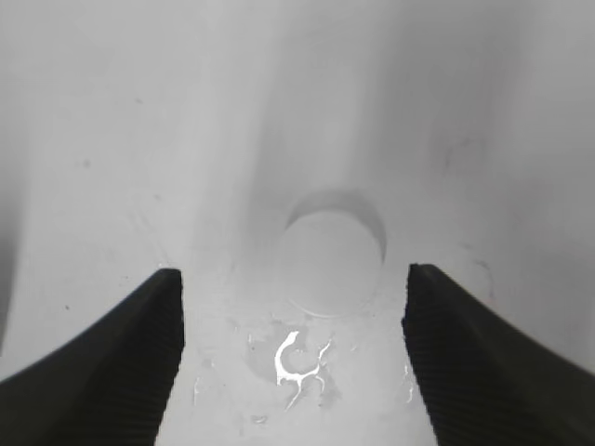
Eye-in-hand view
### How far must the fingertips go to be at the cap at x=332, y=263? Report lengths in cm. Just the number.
5.1

